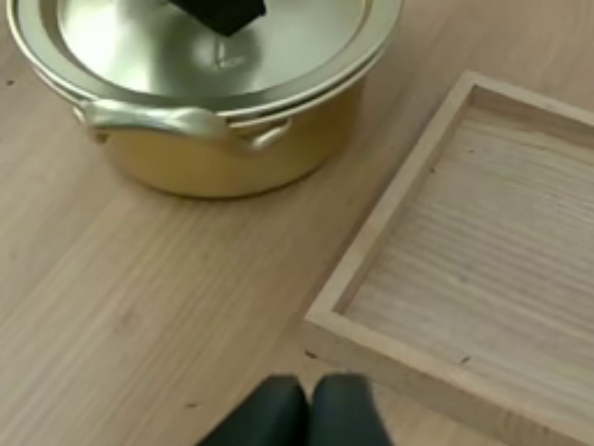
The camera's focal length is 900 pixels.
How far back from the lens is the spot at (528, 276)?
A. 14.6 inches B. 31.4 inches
A. 14.6 inches

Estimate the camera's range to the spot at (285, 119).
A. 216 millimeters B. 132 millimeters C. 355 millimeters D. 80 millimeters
C. 355 millimeters

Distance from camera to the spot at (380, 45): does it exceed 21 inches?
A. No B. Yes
A. No

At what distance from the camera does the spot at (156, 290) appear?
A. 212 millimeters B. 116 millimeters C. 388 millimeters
C. 388 millimeters

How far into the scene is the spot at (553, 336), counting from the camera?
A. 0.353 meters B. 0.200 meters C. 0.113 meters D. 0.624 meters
A. 0.353 meters

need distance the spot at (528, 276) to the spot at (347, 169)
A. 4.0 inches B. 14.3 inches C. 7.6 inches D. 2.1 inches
A. 4.0 inches

